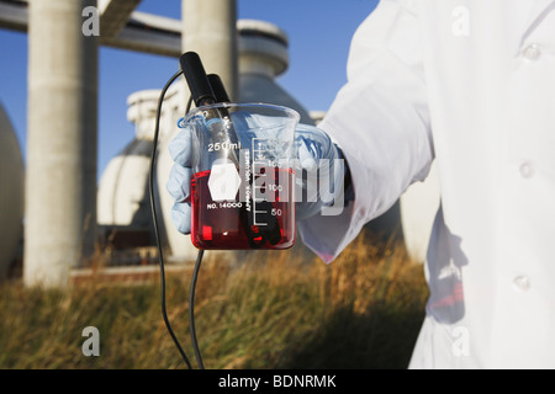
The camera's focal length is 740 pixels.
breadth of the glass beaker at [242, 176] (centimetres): 6.4
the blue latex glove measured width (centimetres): 8.5
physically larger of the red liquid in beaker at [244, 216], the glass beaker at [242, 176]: glass beaker
